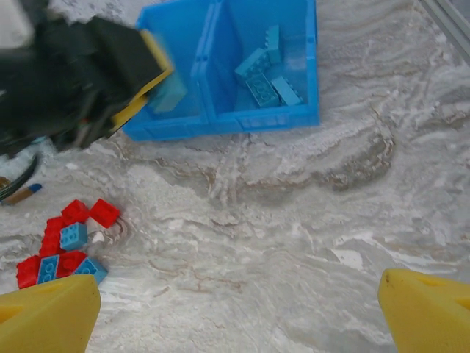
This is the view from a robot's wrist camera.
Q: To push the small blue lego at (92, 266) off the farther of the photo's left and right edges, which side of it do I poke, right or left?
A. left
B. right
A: A
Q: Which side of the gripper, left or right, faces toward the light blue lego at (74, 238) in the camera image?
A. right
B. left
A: B
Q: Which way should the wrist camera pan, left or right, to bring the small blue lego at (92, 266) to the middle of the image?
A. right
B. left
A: B
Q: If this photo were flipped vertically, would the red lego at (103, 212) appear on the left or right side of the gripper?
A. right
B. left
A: B
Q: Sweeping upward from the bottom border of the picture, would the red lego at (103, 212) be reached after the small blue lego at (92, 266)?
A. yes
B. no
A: A
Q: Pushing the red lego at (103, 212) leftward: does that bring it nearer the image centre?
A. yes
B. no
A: B
